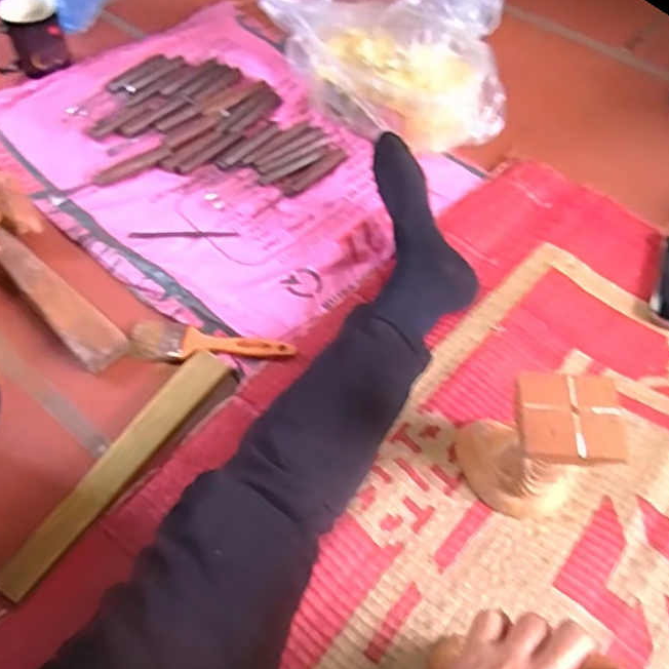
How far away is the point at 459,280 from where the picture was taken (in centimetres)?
71.8

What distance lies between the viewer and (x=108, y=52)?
3.294 feet

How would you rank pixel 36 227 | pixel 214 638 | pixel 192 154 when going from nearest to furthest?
pixel 214 638 < pixel 36 227 < pixel 192 154

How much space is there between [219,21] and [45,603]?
2.890 feet

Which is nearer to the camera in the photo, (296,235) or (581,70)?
(296,235)

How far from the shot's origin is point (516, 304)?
75.7 centimetres

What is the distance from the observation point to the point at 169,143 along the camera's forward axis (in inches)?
34.98

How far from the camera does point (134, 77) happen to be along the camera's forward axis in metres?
0.976

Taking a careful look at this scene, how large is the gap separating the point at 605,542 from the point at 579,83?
0.686 m

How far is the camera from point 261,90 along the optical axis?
96.4 centimetres

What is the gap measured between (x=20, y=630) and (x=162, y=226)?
0.463 metres

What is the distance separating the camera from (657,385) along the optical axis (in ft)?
2.312

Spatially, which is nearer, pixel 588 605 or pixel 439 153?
pixel 588 605

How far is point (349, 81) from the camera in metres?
0.853

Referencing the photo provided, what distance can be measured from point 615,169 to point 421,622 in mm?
642

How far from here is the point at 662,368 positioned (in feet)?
2.365

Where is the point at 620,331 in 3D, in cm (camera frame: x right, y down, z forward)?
(32.5, -0.3, 74.7)

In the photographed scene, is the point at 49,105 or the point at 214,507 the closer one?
the point at 214,507

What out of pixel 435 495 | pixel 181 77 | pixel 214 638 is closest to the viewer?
pixel 214 638

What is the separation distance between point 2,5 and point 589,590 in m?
1.019

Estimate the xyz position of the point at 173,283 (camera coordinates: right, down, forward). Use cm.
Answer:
(-18.2, -5.8, 74.7)

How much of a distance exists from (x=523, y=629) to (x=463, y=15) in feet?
2.360

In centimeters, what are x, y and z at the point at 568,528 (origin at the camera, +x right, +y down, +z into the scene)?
(21.9, 18.1, 61.8)
